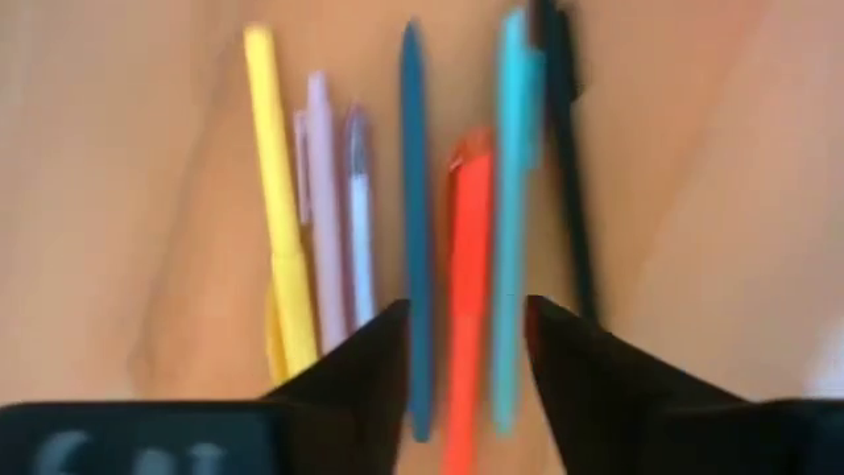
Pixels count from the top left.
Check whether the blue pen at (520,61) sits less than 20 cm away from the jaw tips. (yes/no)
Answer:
yes
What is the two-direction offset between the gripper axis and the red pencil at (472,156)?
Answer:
Shift 0.2 in to the right and 1.4 in up.
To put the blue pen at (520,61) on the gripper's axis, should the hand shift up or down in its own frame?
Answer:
For pointing at the blue pen at (520,61), the required vertical shift in gripper coordinates is up.
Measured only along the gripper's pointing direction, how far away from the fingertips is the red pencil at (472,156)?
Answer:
The red pencil at (472,156): 1.6 in.
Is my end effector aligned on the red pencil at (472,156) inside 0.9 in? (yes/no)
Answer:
no
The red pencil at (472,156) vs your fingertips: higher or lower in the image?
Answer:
The red pencil at (472,156) is higher in the image.
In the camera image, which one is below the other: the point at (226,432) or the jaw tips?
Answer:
In the camera image, the point at (226,432) is below the jaw tips.
